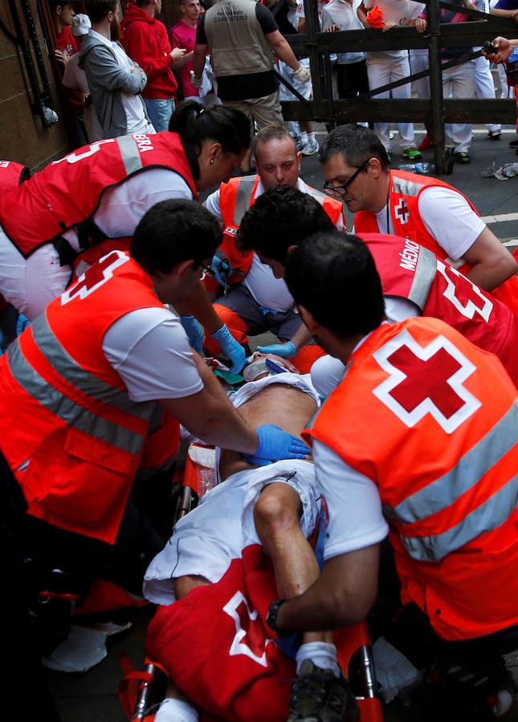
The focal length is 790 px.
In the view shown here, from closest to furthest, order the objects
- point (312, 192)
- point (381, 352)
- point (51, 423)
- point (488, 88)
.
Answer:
point (381, 352) → point (51, 423) → point (312, 192) → point (488, 88)

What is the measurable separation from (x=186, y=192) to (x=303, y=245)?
1.24m

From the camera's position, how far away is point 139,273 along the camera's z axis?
7.86 ft

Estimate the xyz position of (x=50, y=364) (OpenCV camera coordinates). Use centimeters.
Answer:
(-61, 1, 231)

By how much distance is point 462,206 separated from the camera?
3.08 metres

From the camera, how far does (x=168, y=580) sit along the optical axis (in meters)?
2.44

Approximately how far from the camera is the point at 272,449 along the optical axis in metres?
2.76

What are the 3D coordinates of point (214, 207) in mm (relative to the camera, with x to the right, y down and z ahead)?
(-244, -833, 4270)

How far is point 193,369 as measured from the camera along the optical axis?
7.74ft

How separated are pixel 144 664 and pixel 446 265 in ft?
5.29

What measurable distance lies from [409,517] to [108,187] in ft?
6.04

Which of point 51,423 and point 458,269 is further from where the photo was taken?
point 458,269

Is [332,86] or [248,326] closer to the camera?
[248,326]

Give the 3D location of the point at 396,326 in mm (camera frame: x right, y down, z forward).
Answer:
(336, -83, 1926)

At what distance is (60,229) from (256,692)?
1.91 m

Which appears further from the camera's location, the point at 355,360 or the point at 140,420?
the point at 140,420

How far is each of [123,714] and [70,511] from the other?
25.8 inches

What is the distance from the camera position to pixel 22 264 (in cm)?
314

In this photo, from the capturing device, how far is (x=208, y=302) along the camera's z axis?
3.56 metres

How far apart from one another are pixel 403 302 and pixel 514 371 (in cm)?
64

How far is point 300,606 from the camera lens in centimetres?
184

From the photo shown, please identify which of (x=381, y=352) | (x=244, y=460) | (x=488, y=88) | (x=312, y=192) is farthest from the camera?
(x=488, y=88)

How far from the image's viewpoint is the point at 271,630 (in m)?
2.13
